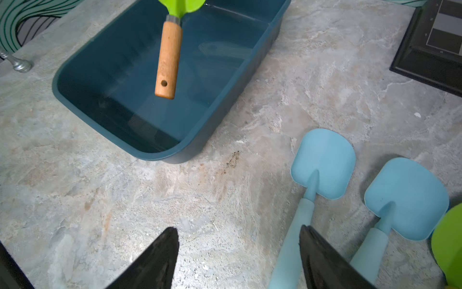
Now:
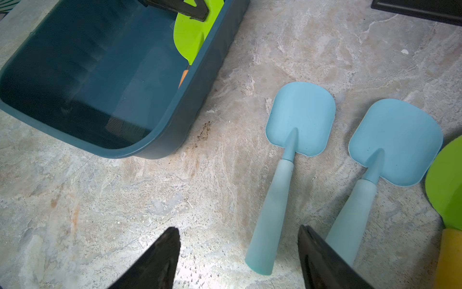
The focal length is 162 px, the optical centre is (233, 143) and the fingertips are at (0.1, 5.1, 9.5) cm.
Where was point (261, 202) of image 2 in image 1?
[282, 235]
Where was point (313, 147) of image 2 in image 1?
[332, 191]
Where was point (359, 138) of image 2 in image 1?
[374, 189]
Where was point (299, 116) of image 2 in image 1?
[322, 160]
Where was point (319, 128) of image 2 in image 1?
[339, 174]
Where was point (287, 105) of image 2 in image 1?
[312, 149]
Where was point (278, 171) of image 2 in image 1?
[299, 208]
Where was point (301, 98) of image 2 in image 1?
[324, 144]
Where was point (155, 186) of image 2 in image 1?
[184, 204]
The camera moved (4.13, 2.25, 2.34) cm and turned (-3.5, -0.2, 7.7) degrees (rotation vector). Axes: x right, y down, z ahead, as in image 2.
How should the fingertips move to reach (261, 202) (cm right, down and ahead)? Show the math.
Match in image 1: (282, 235)
Lens distortion: small
Without the rotation = (282, 235) rotated by (3.5, 0.2, -7.7) degrees = (292, 215)
Shift in x = 292 - 261 = 31 px
Pixels from centre = 292 - 233 = 59 px
Depth = (focal length * move right - pixels from centre * move ahead) / shift = (162 * 4.13 - 59 * 2.34) / 31 = (669.06 - 138.06) / 31 = 531 / 31 = 17.1 cm
Right of the camera ~ 2.9 cm
Down from the camera ~ 5.8 cm
From the fingertips = (right, down, depth) - fingertips = (2.9, 5.8, 17.1) - (0.1, 5.1, 9.5) = (2.8, 0.7, 7.6) cm
Between the fingers? no
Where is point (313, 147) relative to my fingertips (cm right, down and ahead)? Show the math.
Match in image 1: (332, 191)
Lens distortion: small
Without the rotation = (332, 191) rotated by (3.5, 0.2, -7.7) degrees = (336, 167)
Shift in x = 336 - 313 = 23 px
Pixels from centre = 336 - 233 = 103 px
Depth = (focal length * move right - pixels from centre * move ahead) / shift = (162 * 4.13 - 103 * 2.34) / 23 = (669.06 - 241.02) / 23 = 428.04 / 23 = 18.6 cm
Right of the camera = (x - centre x) * depth / focal length = (313 - 233) * 18.6 / 162 = 9.2 cm
Down from the camera = (y - centre y) * depth / focal length = (147 - 143) * 18.6 / 162 = 0.5 cm
From the fingertips = (right, down, depth) - fingertips = (9.2, 0.5, 18.6) - (0.1, 5.1, 9.5) = (9.1, -4.6, 9.1) cm
Between the fingers? no
